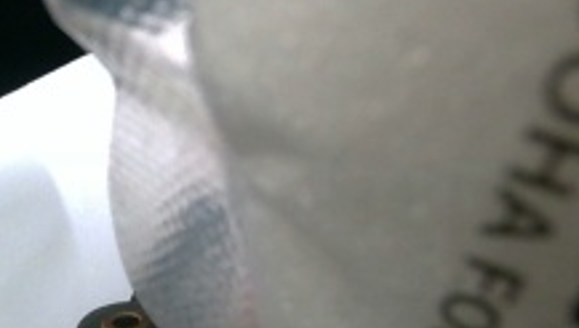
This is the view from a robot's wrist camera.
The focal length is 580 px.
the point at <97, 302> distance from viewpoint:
0.25 m
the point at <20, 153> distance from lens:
0.34 m
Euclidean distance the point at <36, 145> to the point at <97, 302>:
0.13 m
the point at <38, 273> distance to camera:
0.27 m
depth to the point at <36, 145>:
0.34 m
